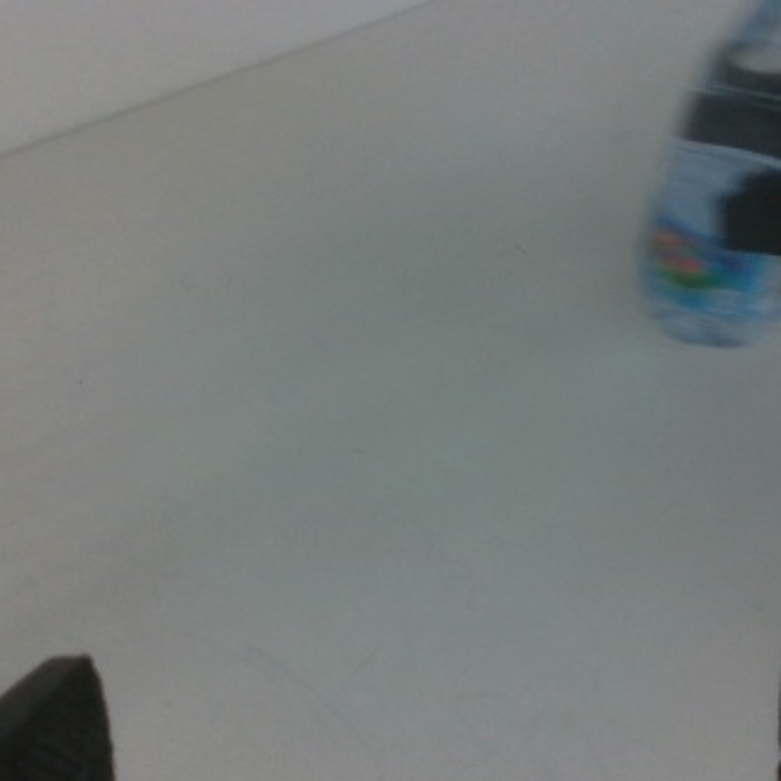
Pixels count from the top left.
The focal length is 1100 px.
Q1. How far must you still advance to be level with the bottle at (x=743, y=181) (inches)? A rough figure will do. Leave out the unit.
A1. 11

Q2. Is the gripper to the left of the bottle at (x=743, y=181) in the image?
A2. yes

